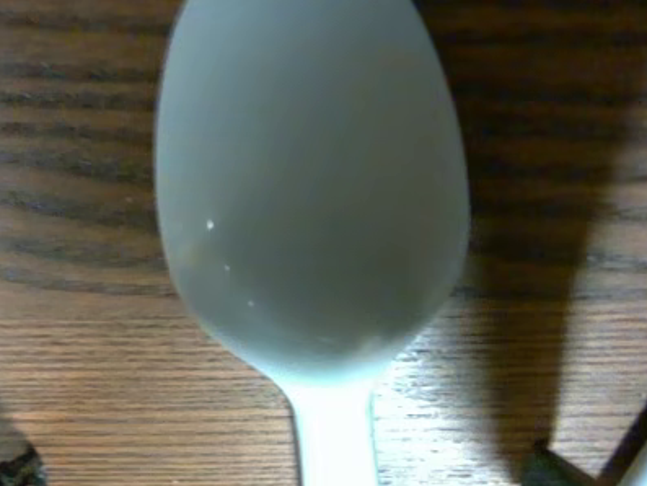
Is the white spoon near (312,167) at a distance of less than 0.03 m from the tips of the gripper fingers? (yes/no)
No.
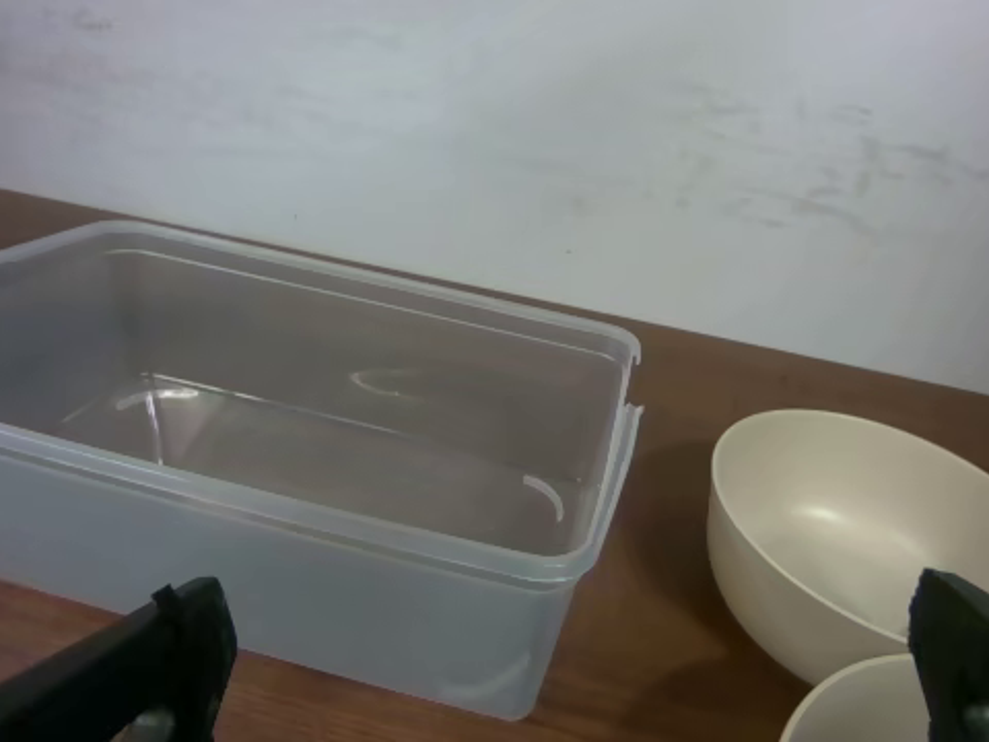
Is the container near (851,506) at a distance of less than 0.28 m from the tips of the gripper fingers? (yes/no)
No.
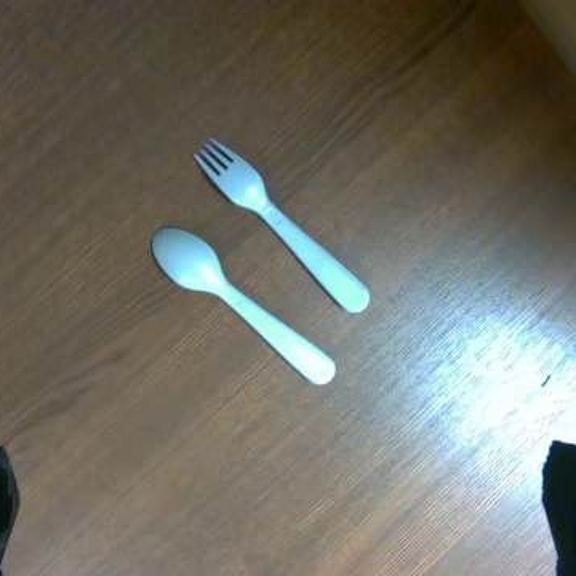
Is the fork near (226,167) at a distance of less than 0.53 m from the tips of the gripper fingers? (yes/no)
Yes.
